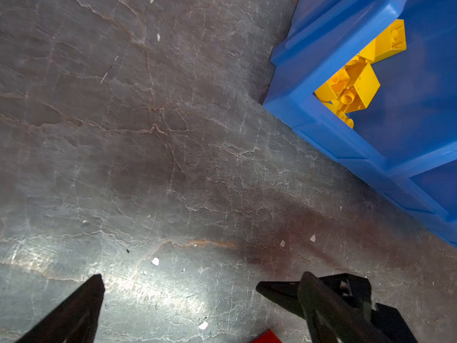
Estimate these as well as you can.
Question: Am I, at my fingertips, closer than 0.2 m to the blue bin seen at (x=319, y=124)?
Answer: yes

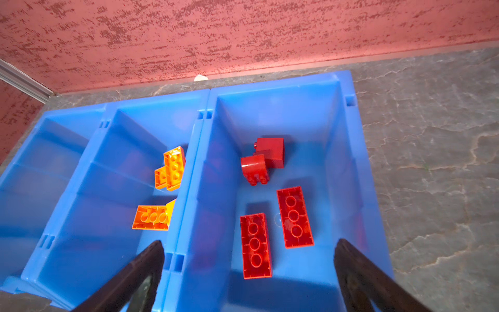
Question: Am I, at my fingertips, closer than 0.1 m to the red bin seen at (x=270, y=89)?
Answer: no

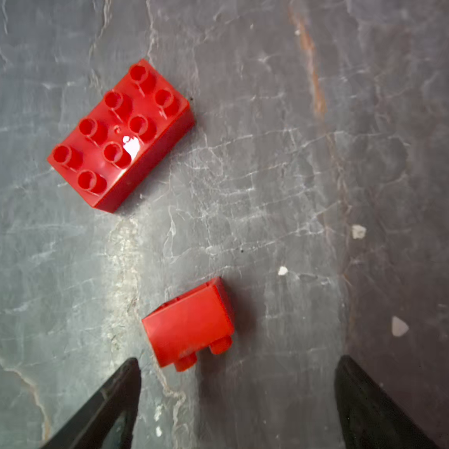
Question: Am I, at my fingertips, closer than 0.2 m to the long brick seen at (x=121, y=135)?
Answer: yes

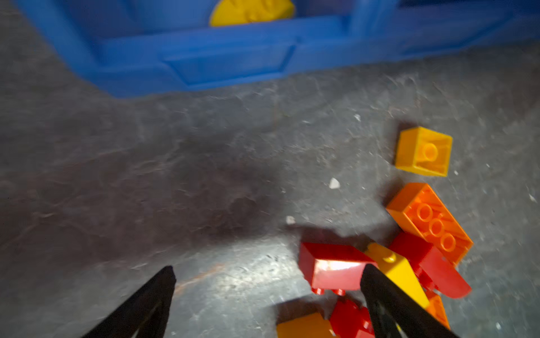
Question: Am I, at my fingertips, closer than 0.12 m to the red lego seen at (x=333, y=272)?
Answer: yes

